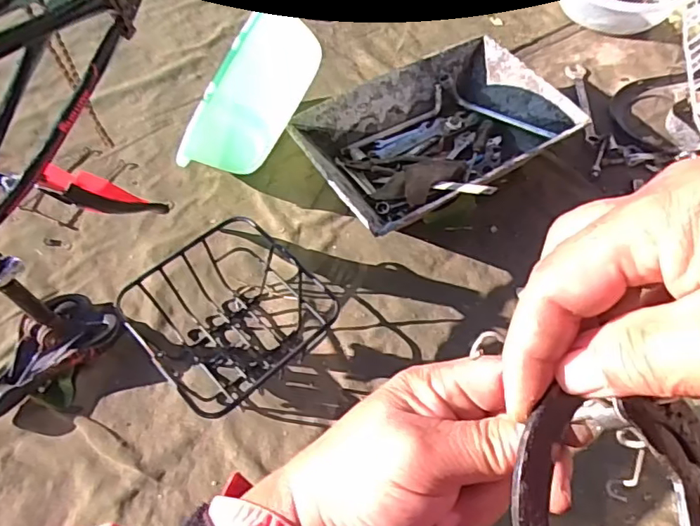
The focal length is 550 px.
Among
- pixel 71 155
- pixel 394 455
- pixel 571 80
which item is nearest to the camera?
pixel 394 455

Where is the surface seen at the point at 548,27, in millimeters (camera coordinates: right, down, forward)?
(452, -536, 1248)

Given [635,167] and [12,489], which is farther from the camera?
[635,167]

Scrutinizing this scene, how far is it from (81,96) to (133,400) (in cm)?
43.5

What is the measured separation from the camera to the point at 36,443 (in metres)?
0.788

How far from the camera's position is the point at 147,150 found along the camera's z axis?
3.460ft

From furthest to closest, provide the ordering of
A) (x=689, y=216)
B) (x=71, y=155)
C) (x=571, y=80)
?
(x=571, y=80) → (x=71, y=155) → (x=689, y=216)

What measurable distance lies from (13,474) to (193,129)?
0.559 m

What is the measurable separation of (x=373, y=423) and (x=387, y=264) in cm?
71.3

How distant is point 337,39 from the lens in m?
1.218

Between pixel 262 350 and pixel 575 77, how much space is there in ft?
2.852

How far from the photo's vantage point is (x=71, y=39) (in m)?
1.190

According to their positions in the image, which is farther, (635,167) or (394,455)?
(635,167)

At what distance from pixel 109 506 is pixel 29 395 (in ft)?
0.671

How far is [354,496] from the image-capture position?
231 mm

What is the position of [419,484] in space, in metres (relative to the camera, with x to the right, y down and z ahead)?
(0.028, 0.090, 0.223)

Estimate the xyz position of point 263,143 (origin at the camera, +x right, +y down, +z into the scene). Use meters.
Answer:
(-0.136, -0.188, 0.866)

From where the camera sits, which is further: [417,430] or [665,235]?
[417,430]

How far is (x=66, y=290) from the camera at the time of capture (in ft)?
2.953

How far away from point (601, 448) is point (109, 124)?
3.321 feet

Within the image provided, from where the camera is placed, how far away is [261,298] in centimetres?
90.2

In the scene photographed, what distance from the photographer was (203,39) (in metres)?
1.213

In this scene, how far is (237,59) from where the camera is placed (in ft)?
2.575
